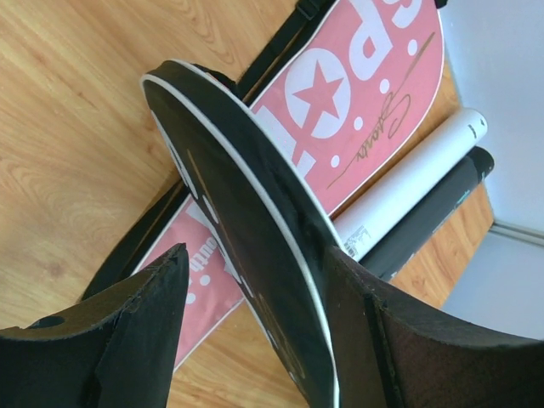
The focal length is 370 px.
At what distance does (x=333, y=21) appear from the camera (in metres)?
0.421

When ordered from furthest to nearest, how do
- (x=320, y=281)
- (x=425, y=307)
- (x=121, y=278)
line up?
1. (x=121, y=278)
2. (x=320, y=281)
3. (x=425, y=307)

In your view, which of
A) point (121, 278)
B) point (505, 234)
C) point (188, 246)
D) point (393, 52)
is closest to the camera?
point (121, 278)

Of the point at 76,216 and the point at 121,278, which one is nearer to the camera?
the point at 76,216

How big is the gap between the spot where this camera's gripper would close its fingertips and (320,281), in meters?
0.039

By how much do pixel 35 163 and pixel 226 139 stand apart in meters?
0.213

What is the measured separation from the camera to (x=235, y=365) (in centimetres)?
49.8

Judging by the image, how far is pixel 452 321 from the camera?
8.0 cm

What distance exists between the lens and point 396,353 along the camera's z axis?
72 millimetres

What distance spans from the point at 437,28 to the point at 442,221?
0.299 m

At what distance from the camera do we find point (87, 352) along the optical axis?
5.9 cm

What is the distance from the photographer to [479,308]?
2.890ft

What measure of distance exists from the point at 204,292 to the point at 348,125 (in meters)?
0.273

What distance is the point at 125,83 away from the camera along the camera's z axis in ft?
1.063

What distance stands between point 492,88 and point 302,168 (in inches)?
16.60

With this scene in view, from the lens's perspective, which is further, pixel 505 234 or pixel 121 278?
pixel 505 234

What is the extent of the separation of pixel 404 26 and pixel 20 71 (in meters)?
0.447

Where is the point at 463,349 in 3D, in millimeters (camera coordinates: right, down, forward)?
(26, 20, 50)

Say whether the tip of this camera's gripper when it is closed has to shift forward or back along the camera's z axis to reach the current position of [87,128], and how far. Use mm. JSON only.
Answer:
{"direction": "forward", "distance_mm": 165}

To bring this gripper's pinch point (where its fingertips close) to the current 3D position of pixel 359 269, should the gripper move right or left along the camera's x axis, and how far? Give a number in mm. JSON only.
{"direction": "right", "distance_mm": 34}

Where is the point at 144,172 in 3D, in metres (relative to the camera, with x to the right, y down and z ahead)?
(-0.124, -0.030, 0.355)

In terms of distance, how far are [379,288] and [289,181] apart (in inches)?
3.21

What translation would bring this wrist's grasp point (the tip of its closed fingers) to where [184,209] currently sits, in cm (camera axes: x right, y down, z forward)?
(-8.3, -1.3, 22.3)

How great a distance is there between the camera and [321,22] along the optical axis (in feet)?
1.359

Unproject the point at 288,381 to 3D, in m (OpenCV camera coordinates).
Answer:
(0.026, 0.281, 0.579)

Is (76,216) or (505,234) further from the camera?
(505,234)

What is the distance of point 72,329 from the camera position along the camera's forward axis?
6.5 centimetres
